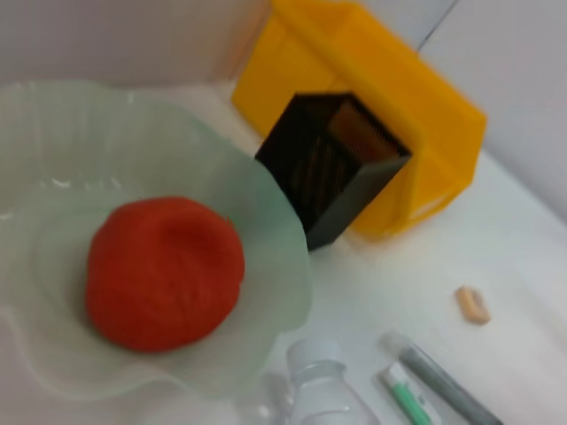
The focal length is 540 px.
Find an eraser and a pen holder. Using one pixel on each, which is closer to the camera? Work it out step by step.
Eraser: pixel (471, 305), depth ≈ 49.6 cm
Pen holder: pixel (333, 167), depth ≈ 36.4 cm
Compare the depths: 36.4 < 49.6
Closer: pen holder
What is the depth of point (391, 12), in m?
0.69
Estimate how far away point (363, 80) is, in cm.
44.0
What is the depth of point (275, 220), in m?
0.37
